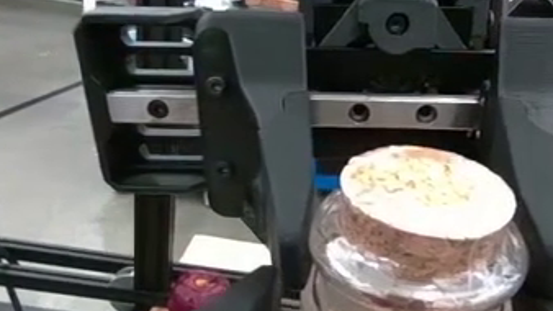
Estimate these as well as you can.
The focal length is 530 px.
Could you estimate how far the cork located at (x=429, y=205) is from the camera? Give it in m. Round it. Return JSON. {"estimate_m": 0.09}
Quick one: depth of the jar located at (x=411, y=290)? Give it in m. Round it. Return JSON. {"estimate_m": 0.08}
